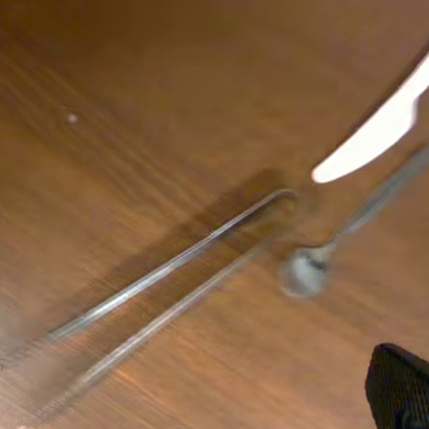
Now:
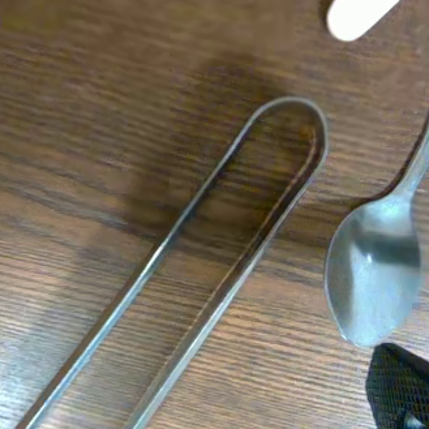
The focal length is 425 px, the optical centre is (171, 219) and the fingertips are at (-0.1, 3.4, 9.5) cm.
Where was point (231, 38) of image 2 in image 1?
[277, 164]
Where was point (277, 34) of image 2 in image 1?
[294, 169]
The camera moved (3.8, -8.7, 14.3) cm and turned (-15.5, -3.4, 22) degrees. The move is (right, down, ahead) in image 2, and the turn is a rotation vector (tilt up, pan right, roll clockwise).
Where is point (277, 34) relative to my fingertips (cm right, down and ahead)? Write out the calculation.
Same point in image 1: (294, 169)
Lens distortion: too large to triangulate
Depth ~ 12.1 cm
Right of the camera = (x - centre x) * depth / focal length = (277 - 171) * 12.1 / 425 = 3.0 cm
Down from the camera = (y - centre y) * depth / focal length = (34 - 219) * 12.1 / 425 = -5.3 cm
From the fingertips = (right, down, depth) - fingertips = (3.0, -5.3, 12.1) - (-0.1, 3.4, 9.5) = (3.1, -8.7, 2.6) cm
If I closed now, would that point be between the fingertips? no
